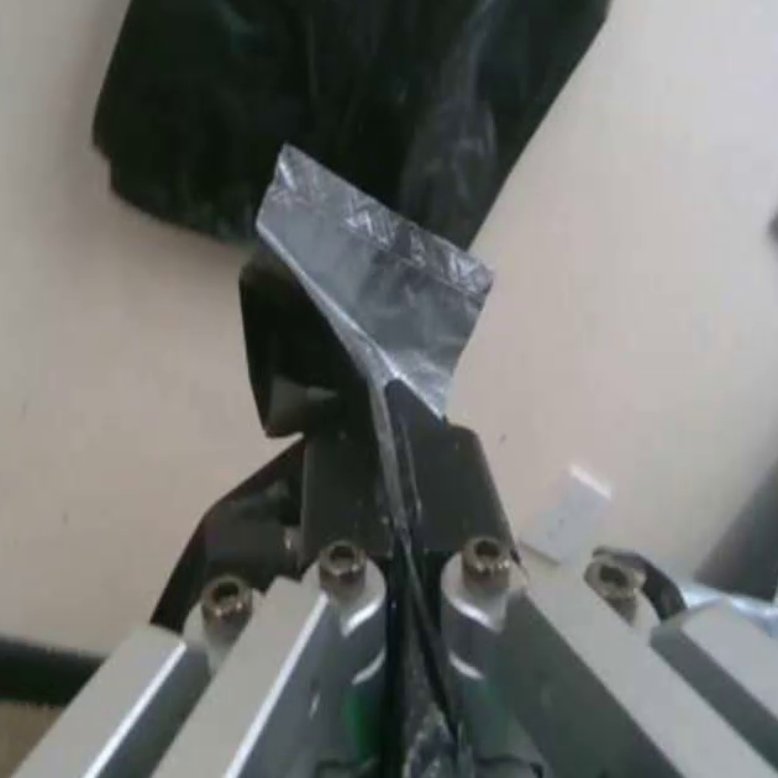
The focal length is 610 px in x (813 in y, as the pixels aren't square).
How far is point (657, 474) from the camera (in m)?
0.509
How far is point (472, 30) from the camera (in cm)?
27.3
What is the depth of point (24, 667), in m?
0.545
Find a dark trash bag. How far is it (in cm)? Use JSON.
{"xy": [471, 56], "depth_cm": 27.8}
